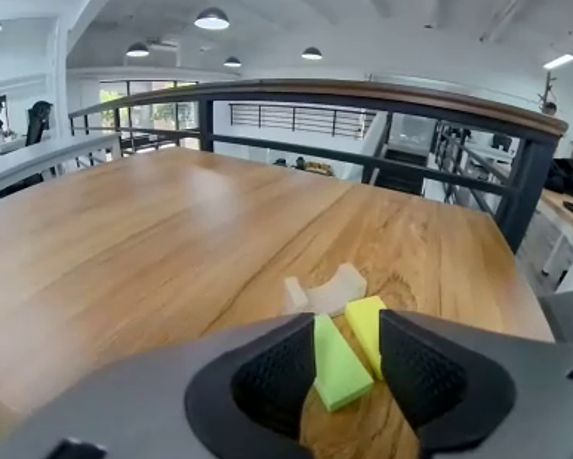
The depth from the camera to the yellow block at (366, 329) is 14 cm.
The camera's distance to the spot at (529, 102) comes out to 267 cm.
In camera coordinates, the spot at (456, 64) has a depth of 322 cm.
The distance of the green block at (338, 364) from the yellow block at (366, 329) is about 3 cm.
